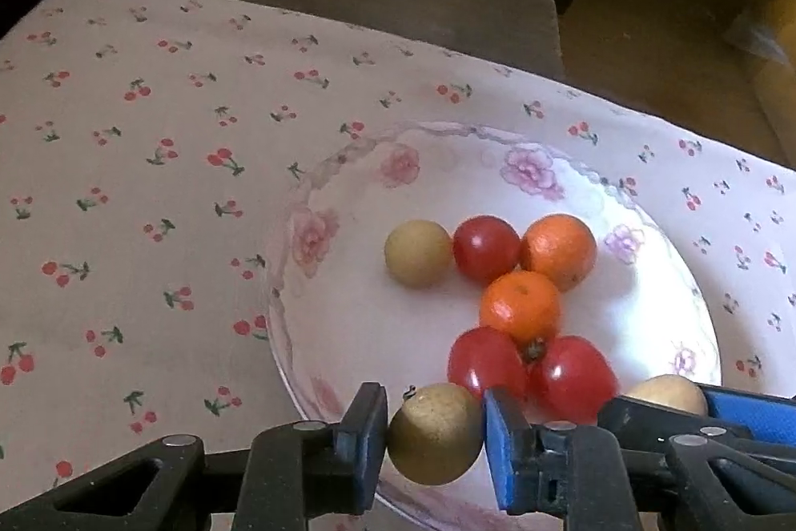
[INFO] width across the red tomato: 2.8 cm
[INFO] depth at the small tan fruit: 14.0 cm
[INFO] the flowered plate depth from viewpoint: 22.0 cm
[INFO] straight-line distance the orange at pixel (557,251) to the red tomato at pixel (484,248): 3.1 cm
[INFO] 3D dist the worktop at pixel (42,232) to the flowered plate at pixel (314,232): 11.6 cm
